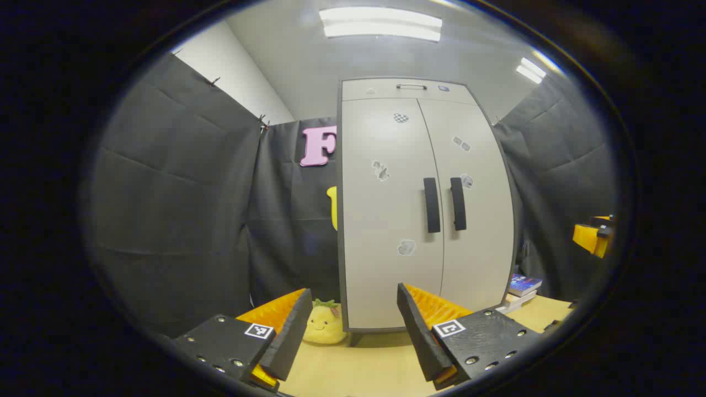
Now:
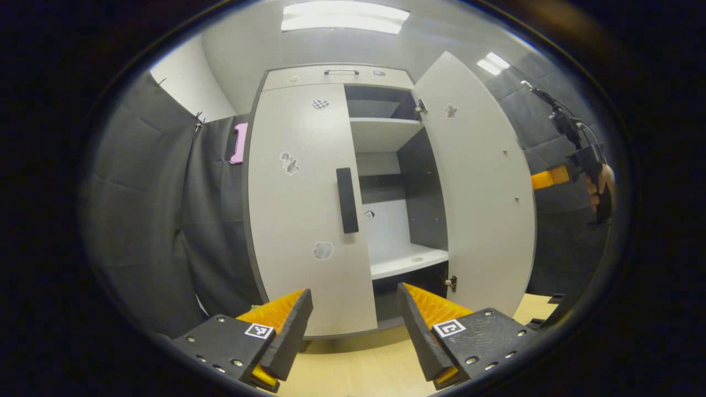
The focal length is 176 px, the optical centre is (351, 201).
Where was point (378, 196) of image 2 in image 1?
hidden
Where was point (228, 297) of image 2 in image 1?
[281, 291]
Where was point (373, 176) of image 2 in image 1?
hidden
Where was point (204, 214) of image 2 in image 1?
[273, 212]
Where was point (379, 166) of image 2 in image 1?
hidden
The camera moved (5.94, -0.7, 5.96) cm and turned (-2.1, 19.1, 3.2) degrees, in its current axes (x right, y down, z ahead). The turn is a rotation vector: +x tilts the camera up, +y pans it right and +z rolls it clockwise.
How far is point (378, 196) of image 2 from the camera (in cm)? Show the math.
In image 1: hidden, so can't triangulate
Depth ≈ 69.1 cm
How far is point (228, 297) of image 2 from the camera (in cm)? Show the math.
In image 1: (281, 291)
Lens distortion: too large to triangulate
Depth ≈ 77.8 cm
